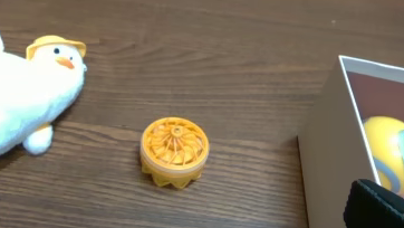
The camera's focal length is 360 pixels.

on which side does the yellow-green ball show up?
Right.

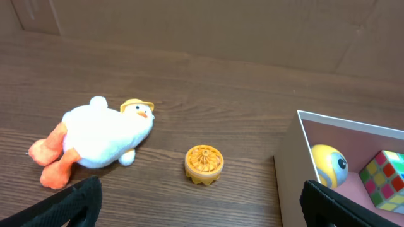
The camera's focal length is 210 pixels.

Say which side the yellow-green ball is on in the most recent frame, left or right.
Right.

